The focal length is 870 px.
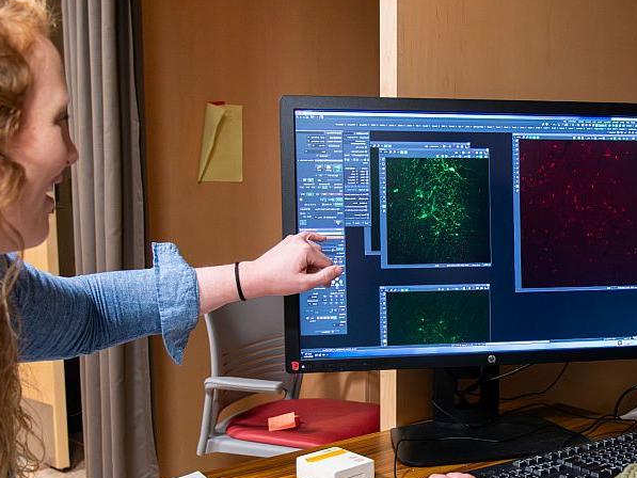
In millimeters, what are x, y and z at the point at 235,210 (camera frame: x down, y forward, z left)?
(-102, 3205, 294)

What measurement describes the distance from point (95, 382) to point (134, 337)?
1.39 metres

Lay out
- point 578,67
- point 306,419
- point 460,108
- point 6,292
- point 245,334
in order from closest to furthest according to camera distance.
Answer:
1. point 6,292
2. point 460,108
3. point 578,67
4. point 306,419
5. point 245,334

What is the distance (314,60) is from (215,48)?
438mm

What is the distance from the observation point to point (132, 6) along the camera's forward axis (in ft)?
8.79

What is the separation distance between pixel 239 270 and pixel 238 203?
180cm

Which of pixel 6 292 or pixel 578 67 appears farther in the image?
pixel 578 67

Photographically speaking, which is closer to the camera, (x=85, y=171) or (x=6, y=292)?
(x=6, y=292)

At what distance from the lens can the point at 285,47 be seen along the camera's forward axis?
3280mm

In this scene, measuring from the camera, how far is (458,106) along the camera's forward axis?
1.43 metres

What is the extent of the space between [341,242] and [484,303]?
0.88 ft

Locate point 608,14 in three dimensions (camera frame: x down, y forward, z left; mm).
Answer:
(-470, 1756, -603)

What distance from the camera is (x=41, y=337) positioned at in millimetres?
1319

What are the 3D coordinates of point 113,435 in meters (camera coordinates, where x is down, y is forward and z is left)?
(0.58, 2.66, 0.59)

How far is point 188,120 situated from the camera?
3.02 metres

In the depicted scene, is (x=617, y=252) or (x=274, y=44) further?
(x=274, y=44)

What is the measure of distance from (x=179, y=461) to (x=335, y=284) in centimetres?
176

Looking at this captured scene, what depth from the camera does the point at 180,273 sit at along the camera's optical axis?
4.56 feet

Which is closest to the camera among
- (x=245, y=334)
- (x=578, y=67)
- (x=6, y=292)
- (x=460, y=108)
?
(x=6, y=292)

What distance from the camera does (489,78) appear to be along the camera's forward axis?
1633mm

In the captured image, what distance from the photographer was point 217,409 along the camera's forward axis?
248 centimetres

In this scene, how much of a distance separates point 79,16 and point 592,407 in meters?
1.76

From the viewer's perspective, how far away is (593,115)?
1.47 m
